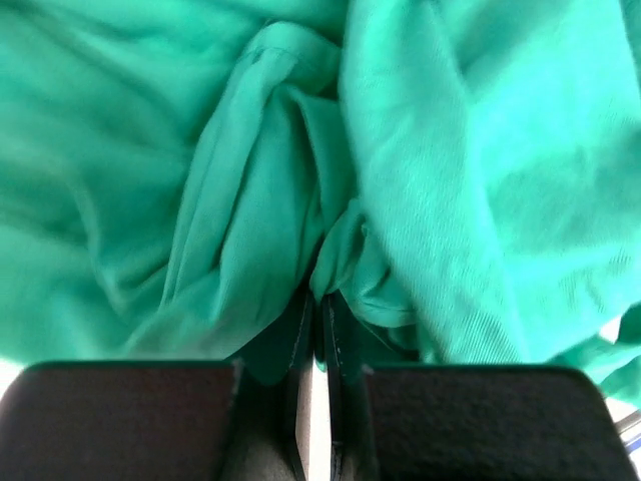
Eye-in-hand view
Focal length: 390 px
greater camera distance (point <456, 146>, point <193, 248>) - point <193, 248>
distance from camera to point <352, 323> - 4.0 inches
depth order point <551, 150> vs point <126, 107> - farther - point <126, 107>
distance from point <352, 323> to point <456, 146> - 2.0 inches
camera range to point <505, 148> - 3.2 inches
